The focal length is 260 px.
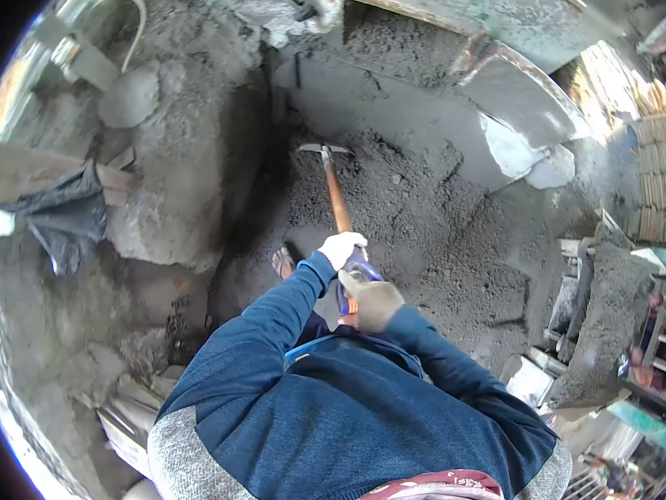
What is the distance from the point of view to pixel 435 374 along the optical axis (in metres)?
0.407

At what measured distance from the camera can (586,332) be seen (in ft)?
1.592

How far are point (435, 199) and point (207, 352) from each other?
1.155 m

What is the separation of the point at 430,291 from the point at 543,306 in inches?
29.88

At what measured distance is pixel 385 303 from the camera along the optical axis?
1.529 feet

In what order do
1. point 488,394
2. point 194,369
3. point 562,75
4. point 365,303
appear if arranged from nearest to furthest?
point 194,369 → point 488,394 → point 365,303 → point 562,75

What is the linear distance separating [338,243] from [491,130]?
766 millimetres

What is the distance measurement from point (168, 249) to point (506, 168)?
1.432m

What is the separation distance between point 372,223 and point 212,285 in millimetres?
927

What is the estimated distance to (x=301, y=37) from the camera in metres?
0.654

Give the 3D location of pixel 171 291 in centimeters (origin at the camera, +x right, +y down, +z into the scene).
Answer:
(-82.6, 20.6, 111.4)

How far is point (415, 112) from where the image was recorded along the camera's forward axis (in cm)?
88.0

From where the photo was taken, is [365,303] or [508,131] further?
[508,131]

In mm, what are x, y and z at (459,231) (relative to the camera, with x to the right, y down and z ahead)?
(675, -102, 1268)

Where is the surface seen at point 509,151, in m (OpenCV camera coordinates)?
(0.725, -0.416, 0.831)

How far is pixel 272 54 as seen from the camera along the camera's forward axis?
0.756 metres

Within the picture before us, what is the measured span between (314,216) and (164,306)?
3.016 feet

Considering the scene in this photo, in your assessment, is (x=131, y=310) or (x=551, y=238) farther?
(x=551, y=238)

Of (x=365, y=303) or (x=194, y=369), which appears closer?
(x=194, y=369)

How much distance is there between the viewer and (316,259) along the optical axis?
21.28 inches

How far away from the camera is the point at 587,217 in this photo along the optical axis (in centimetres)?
112.3

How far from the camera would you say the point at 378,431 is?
178 millimetres

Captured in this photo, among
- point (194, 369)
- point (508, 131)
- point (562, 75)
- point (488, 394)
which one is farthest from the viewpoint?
point (562, 75)
